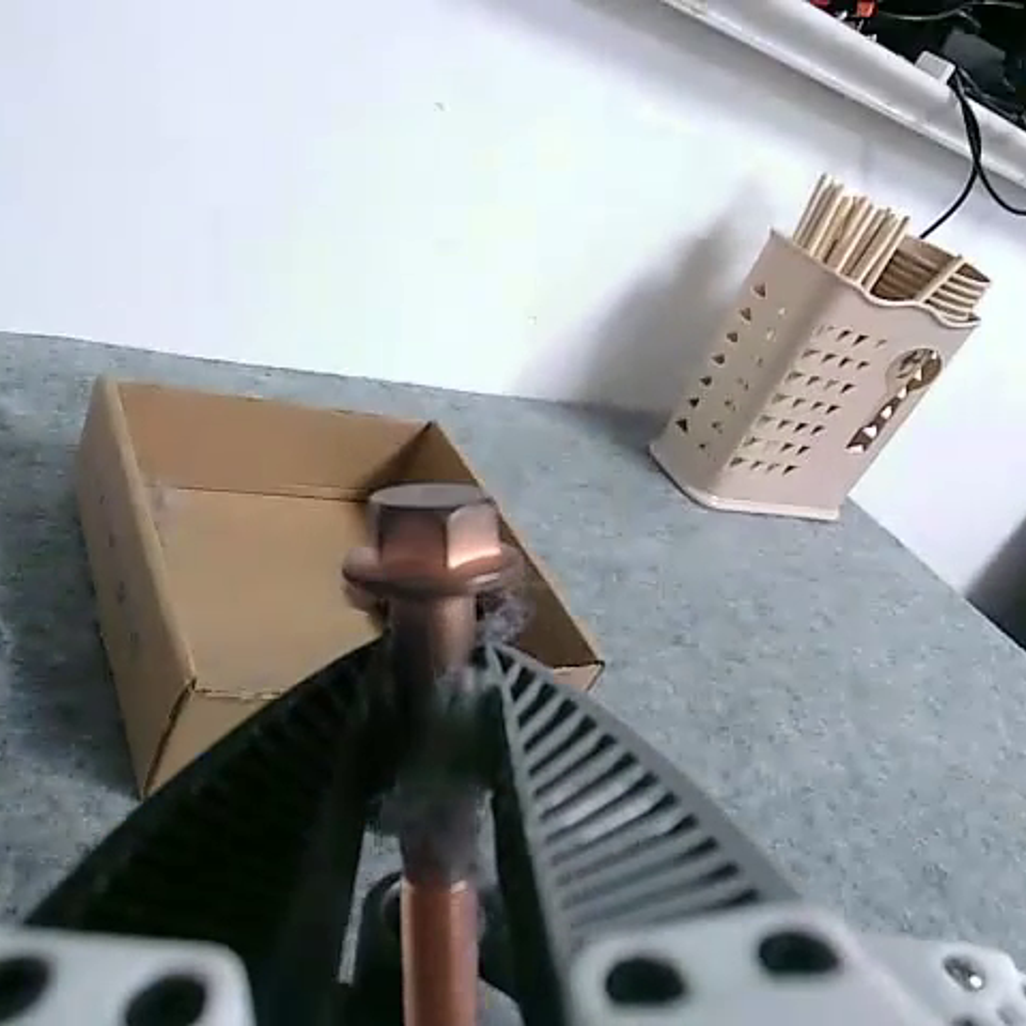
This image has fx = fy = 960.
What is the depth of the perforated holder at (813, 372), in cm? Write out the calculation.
Real size ≈ 15.2 cm
Edges: (741, 510), (865, 293)
Apparent size = √((865 − 741)² + (510 − 293)²) = 250 px
Distance = focal length × real size ÷ apparent size = 960 × 15.2 ÷ 250 = 58.4 cm
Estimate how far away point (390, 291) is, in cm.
53.6
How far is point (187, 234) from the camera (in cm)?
46.3
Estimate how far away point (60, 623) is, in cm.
32.5
